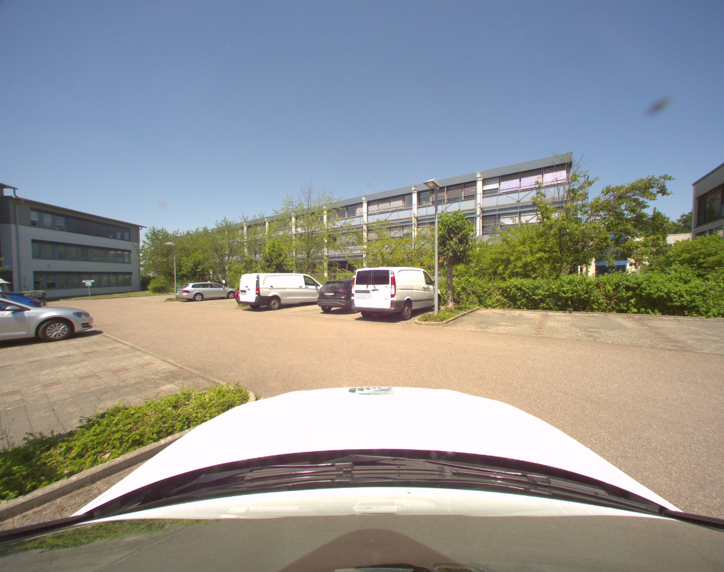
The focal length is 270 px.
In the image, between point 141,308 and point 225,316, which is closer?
point 225,316

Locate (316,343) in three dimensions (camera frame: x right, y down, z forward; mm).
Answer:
(-1251, 1446, 6717)

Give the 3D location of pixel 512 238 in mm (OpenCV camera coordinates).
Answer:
(6440, -2000, 12035)

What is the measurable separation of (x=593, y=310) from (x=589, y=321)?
8.78 feet

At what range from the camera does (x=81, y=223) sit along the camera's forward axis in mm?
32743

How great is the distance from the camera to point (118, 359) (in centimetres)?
567

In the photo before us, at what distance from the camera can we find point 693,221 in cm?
2495

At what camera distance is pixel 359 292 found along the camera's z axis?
9.72 m

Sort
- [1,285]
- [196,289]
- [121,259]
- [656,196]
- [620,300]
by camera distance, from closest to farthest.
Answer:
[620,300] → [656,196] → [1,285] → [196,289] → [121,259]

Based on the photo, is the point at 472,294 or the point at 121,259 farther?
the point at 121,259

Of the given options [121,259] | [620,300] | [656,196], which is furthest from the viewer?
[121,259]

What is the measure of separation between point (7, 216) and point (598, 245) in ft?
155

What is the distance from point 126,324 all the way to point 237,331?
5.61 meters

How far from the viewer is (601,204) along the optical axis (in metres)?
11.7

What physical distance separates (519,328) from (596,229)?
20.9 ft

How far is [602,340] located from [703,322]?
15.8 feet

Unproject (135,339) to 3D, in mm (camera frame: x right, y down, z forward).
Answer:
(-6544, 1539, 7671)

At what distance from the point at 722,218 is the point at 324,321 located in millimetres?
30689

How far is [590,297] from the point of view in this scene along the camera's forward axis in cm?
1016

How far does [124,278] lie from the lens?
1534 inches

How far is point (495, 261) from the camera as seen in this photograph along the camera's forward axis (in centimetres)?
1326

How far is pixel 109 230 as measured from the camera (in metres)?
36.4

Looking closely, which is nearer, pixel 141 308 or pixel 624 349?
pixel 624 349
